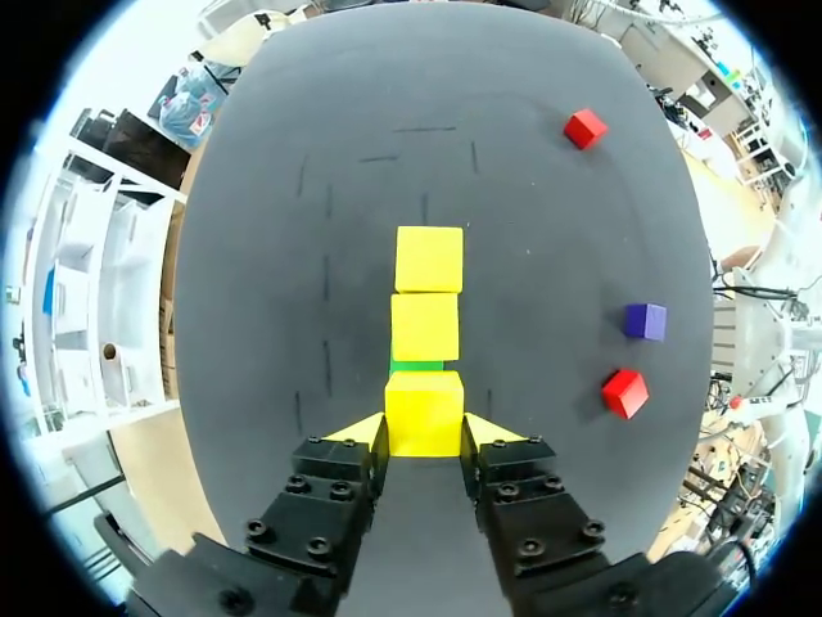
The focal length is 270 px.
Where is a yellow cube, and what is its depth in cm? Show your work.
Location: (424, 399)
Edges: (385, 414), (463, 414)
Size in pixels = 463 - 385 = 78 px
Real size: about 3.2 cm
Depth = focal length * real size / size in pixels = 270 * 3.2 / 78 = 11.1 cm
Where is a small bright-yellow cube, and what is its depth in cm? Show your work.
Location: (424, 318)
Edges: (425, 293), (425, 360)
Size in pixels = 360 - 293 = 67 px
Real size: about 3.0 cm
Depth = focal length * real size / size in pixels = 270 * 3.0 / 67 = 12.1 cm
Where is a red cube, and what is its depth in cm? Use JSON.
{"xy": [586, 129], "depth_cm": 18.1}
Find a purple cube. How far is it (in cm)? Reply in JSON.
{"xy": [644, 318], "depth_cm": 17.5}
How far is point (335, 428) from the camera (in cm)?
20.9
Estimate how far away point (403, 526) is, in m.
0.204
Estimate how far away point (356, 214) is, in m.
0.214
